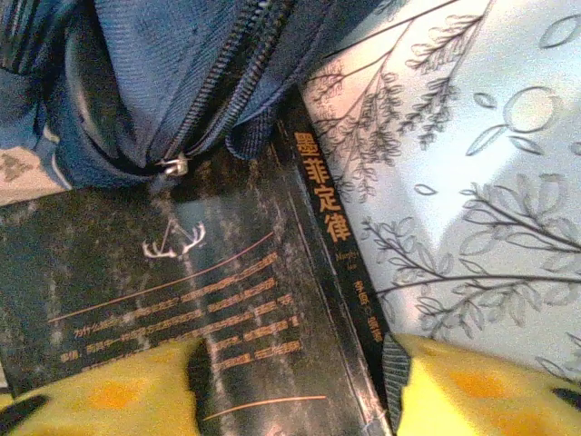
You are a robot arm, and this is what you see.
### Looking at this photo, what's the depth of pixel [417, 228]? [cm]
9.1 centimetres, roughly.

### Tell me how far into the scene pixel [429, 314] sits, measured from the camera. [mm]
About 91 millimetres from the camera.

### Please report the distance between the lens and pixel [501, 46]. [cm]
It's roughly 7.1 centimetres from the lens.

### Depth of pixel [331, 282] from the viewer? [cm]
About 9.8 centimetres.

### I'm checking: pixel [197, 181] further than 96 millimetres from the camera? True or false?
true

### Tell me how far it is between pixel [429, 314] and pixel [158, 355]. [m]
approx 0.067 metres

